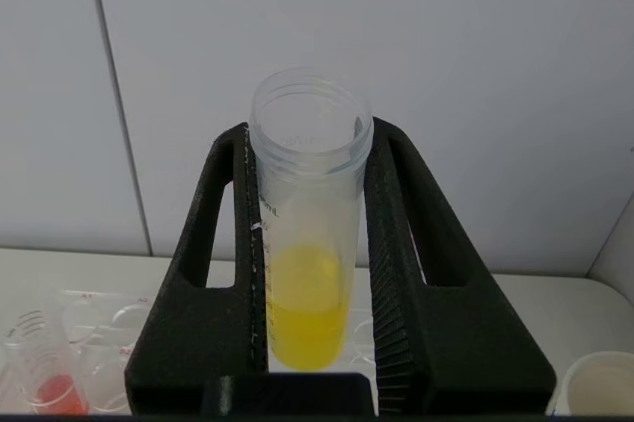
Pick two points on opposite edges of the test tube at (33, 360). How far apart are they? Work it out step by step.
Real size ≈ 3.4 cm
Endpoints: (8, 368), (69, 350)
Size in pixels = sqrt((69 - 8)^2 + (368 - 350)^2) = 64 px
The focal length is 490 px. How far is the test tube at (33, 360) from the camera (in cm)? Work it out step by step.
Depth = focal length * real size / size in pixels = 490 * 3.4 / 64 = 26.0 cm
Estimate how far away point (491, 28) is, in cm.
30.8
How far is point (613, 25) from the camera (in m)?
0.30
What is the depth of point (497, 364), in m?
0.07
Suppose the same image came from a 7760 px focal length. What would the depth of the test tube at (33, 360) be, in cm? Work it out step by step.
Depth = focal length * real size / size in pixels = 7760 * 3.4 / 64 = 412.2 cm
